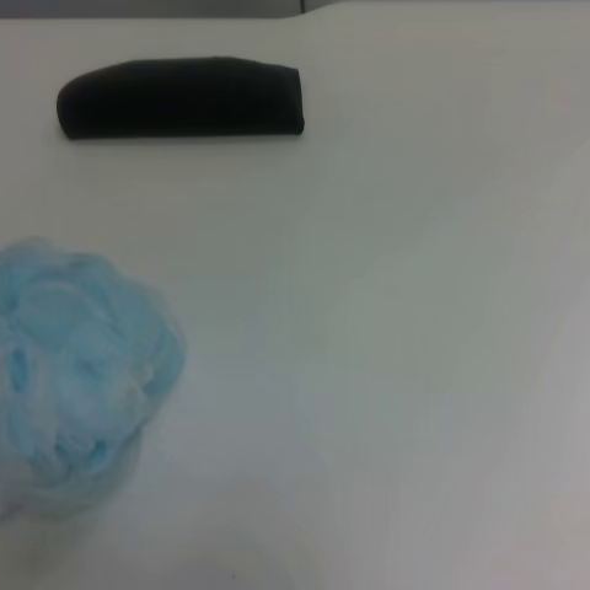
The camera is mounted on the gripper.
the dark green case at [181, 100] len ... 16.9 centimetres
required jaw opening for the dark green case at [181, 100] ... 5.2 centimetres
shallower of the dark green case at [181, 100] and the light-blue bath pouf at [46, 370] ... The light-blue bath pouf
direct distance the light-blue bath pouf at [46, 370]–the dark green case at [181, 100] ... 26.2 centimetres
